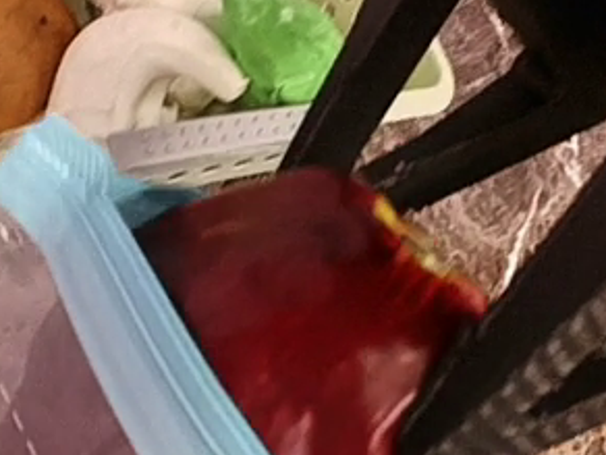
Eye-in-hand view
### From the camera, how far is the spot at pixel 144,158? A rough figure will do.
0.20 metres.

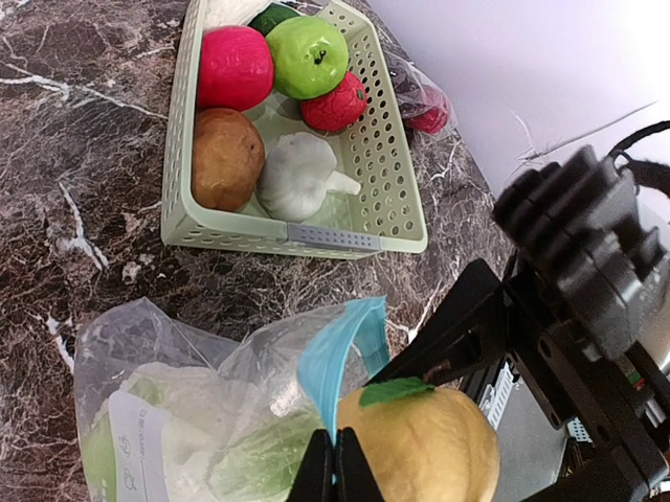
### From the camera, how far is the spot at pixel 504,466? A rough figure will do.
0.44 metres.

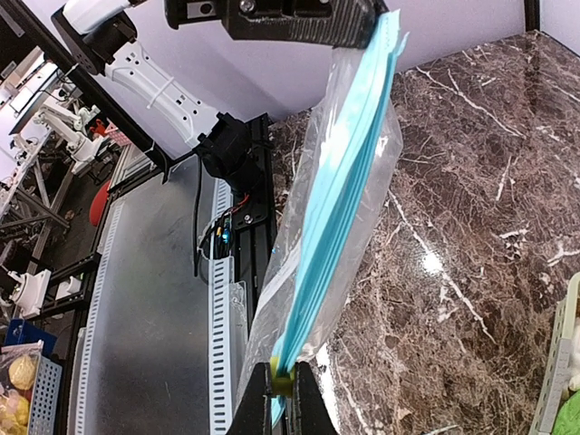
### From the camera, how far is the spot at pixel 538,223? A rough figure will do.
0.30 metres.

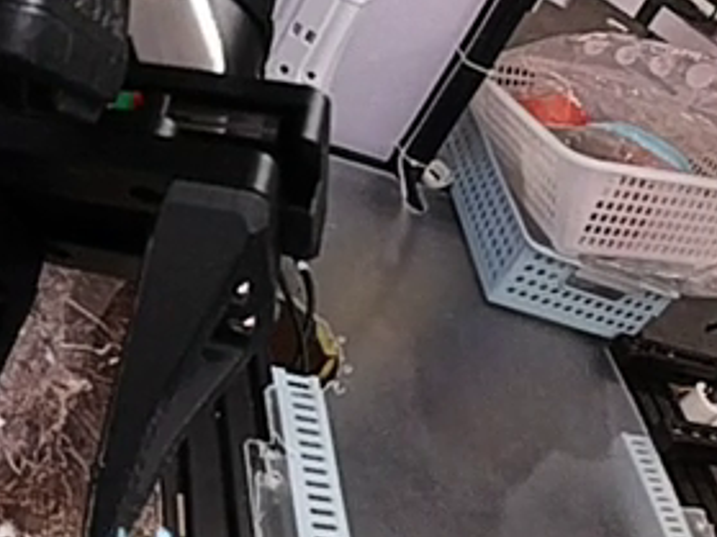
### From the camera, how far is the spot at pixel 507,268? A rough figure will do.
0.84 metres.

